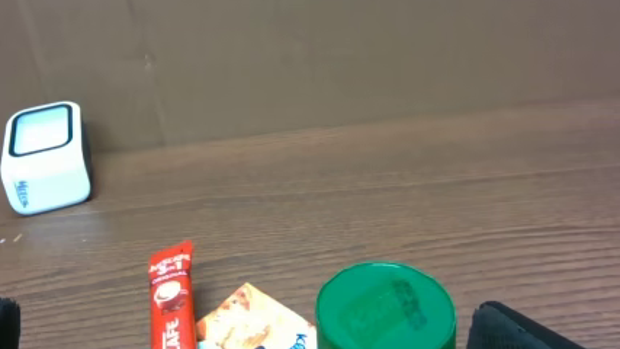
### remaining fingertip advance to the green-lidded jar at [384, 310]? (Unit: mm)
97 millimetres.

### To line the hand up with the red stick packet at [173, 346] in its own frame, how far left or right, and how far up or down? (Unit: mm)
42 millimetres to the left; 144 millimetres down.

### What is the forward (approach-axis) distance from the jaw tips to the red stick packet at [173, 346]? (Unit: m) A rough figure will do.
0.13 metres.

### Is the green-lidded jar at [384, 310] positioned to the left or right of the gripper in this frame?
Right.

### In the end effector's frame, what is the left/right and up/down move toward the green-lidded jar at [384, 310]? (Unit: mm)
64 millimetres to the right; 88 millimetres down.

